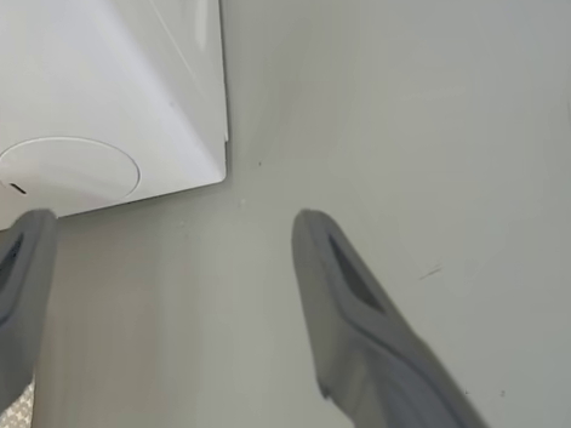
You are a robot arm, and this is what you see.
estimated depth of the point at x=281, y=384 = 38.5 cm
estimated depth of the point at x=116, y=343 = 42.3 cm
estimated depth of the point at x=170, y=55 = 36.0 cm
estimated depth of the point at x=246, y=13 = 52.4 cm
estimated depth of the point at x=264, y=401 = 38.3 cm
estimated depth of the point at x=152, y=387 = 40.4 cm
